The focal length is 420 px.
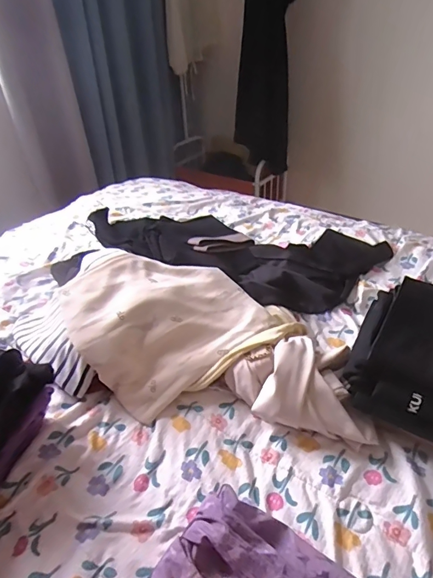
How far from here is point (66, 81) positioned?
1997 millimetres

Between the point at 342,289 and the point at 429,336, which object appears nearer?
the point at 429,336

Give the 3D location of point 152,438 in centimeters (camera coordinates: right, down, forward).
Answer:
(-10.1, 23.6, 66.6)

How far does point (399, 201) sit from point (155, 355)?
1841 mm

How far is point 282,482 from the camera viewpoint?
59.6 centimetres

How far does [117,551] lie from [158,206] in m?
1.01

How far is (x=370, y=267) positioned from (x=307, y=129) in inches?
54.06

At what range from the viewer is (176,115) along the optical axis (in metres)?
2.36

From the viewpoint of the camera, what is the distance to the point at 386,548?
1.691 feet

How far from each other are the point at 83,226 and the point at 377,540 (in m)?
1.05

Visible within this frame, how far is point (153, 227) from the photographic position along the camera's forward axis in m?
1.16

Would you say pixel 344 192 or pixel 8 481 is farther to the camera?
pixel 344 192

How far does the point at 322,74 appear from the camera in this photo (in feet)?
6.62

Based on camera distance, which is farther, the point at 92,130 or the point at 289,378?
the point at 92,130

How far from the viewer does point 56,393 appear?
720mm

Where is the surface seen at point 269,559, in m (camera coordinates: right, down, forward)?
(0.061, 0.313, 0.490)

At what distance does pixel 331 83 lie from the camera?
2.05m

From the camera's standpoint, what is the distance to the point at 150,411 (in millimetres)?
694

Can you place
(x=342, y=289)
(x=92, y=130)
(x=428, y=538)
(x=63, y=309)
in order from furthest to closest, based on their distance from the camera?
(x=92, y=130), (x=342, y=289), (x=63, y=309), (x=428, y=538)

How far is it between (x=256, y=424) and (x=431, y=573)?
0.950 feet

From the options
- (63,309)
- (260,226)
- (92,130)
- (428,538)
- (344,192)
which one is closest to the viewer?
(428,538)

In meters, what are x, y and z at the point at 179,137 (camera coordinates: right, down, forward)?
(-0.213, -0.873, 2.435)

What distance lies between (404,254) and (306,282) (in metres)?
0.32
